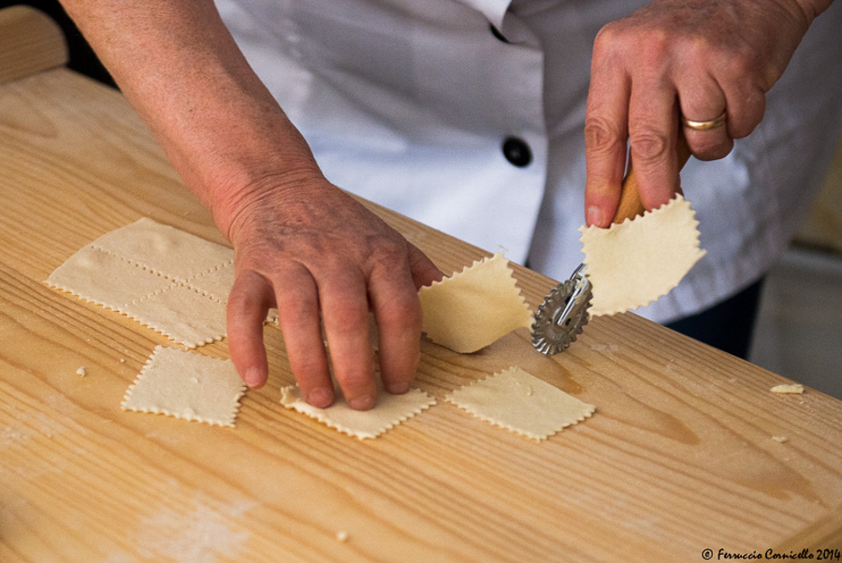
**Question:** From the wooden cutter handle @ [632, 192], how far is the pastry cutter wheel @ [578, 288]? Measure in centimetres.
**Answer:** Around 6.3 centimetres.

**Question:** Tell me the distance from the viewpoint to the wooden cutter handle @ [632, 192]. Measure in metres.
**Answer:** Around 0.721 metres.

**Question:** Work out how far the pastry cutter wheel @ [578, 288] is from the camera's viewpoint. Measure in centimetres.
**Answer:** It's roughly 71.4 centimetres from the lens.

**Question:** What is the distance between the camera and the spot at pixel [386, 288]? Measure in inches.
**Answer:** The camera is 27.2 inches from the spot at pixel [386, 288].

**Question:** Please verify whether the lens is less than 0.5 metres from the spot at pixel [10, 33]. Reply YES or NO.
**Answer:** NO

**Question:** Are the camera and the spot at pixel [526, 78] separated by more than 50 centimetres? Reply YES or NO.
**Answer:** YES

